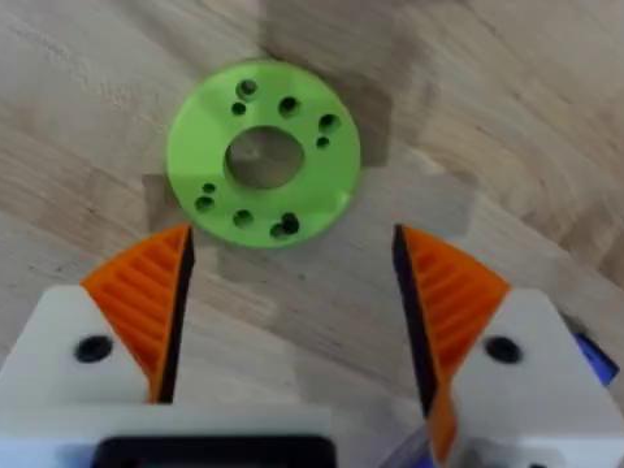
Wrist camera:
point (152, 183) depth (from camera) (inches)	9.2
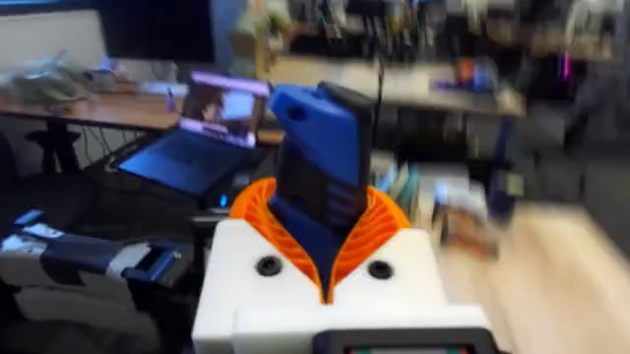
point (546, 324) depth (from camera) (inches)	22.9
